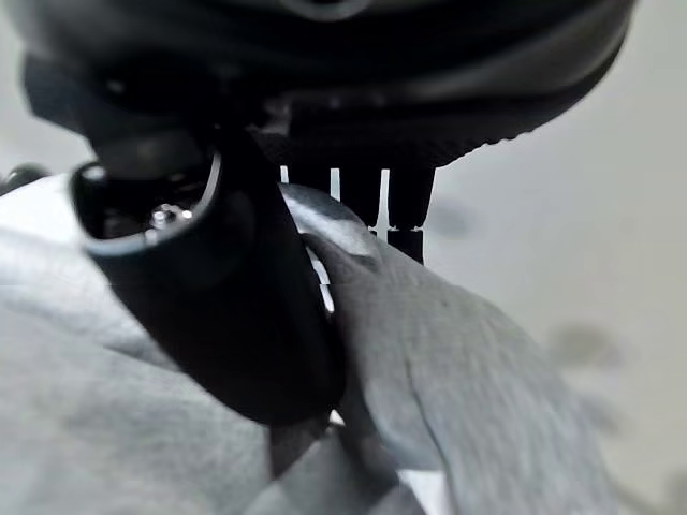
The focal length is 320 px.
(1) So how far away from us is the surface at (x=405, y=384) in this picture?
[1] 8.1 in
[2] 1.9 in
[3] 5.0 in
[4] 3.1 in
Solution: 4
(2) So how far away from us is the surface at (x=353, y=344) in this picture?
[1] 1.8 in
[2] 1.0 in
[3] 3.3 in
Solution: 3
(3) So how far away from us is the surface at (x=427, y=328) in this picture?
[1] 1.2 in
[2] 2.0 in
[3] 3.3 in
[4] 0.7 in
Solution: 3
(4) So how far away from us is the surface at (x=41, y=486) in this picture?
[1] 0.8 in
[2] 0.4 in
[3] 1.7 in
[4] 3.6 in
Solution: 4
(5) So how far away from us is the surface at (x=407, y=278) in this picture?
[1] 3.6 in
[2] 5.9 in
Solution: 1
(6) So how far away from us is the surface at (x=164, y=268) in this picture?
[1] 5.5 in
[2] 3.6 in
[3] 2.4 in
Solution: 3
